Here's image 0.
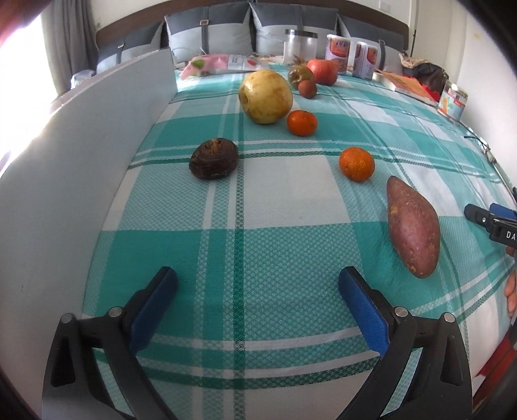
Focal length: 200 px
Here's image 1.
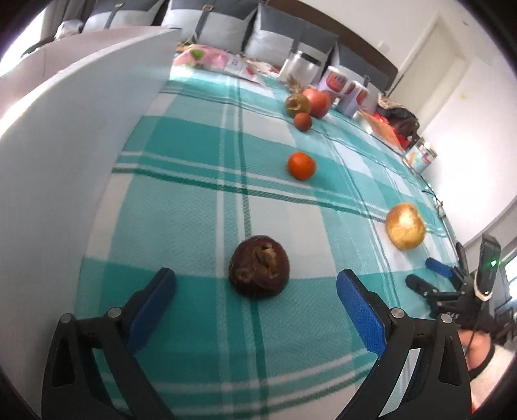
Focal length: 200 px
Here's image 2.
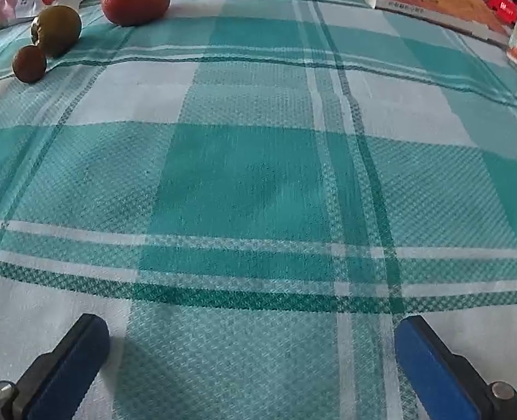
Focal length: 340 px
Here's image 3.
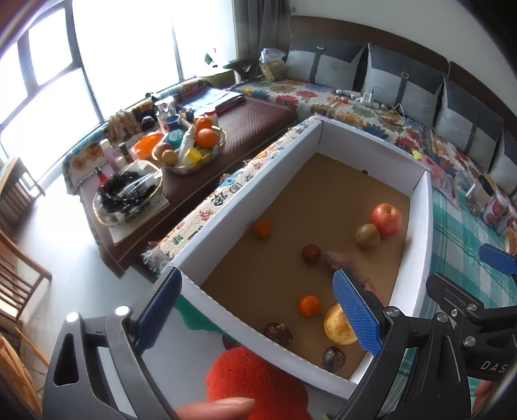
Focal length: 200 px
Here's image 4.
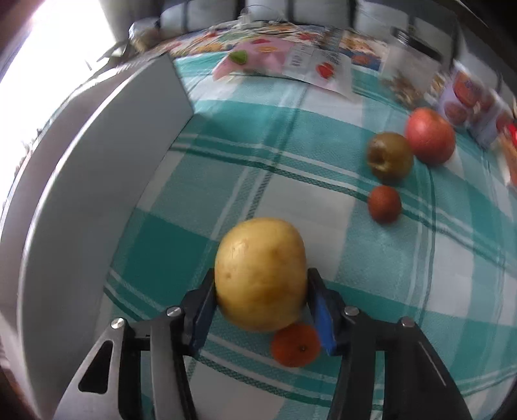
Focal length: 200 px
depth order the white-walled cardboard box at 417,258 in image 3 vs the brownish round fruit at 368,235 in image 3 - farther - the brownish round fruit
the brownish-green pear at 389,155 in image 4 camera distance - 13.4 centimeters
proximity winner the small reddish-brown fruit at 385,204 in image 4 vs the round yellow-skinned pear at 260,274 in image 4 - the round yellow-skinned pear
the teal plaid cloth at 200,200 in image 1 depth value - 15.5 centimeters
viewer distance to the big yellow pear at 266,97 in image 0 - 17.9 centimeters
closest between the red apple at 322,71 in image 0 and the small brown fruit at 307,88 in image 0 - the small brown fruit
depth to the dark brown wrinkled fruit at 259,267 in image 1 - 11.9 centimeters
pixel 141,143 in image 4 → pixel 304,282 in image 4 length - 18.7 centimeters
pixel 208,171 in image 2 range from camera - 15.5 centimeters
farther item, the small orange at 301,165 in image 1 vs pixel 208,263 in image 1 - the small orange at 301,165 in image 1
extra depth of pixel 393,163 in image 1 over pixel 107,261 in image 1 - 35.8 centimeters
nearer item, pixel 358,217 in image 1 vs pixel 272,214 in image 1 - pixel 272,214 in image 1
